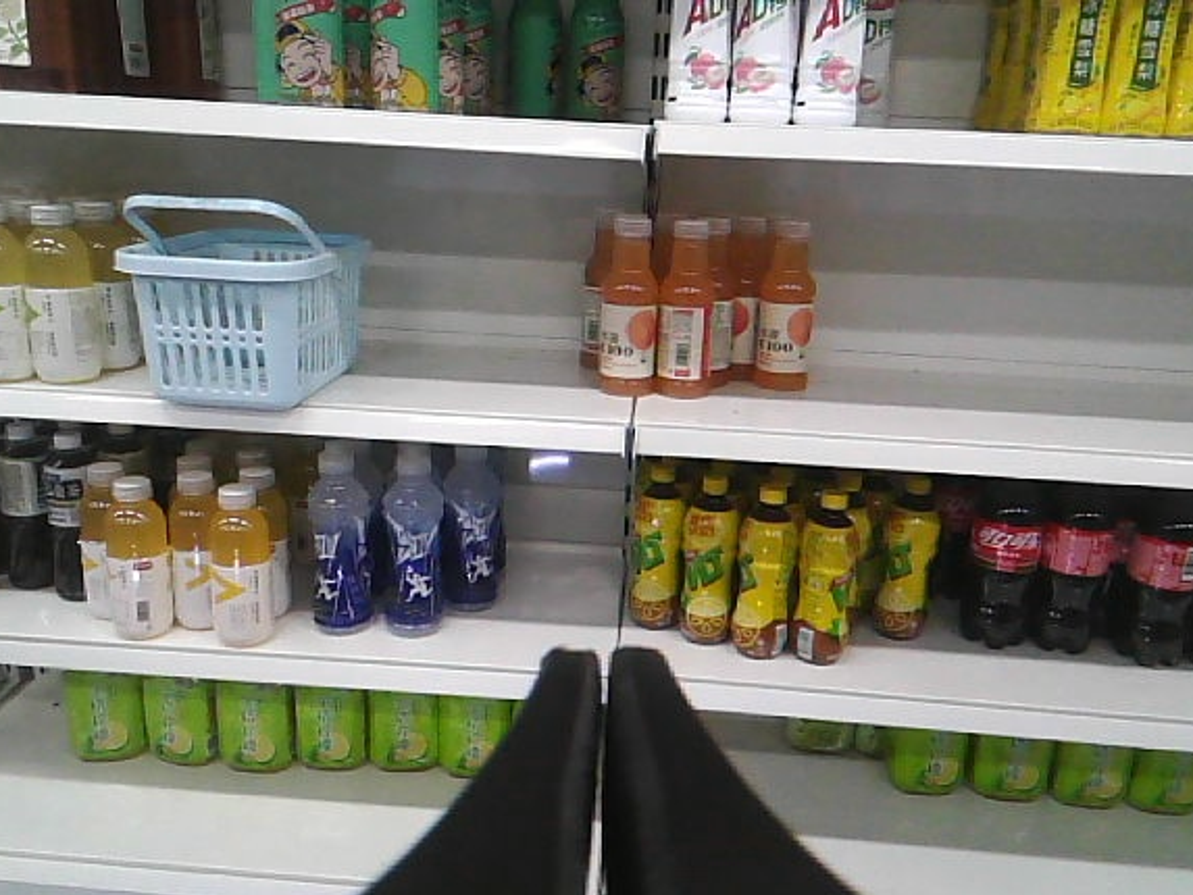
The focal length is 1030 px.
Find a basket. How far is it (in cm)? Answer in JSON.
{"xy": [248, 311], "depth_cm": 100.7}
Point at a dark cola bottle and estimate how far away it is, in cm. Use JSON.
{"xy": [1004, 535], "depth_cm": 121.4}
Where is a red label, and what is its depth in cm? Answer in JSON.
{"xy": [1160, 563], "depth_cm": 118.8}
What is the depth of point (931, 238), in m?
1.329
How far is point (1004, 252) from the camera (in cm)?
132.6
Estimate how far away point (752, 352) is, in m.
1.258
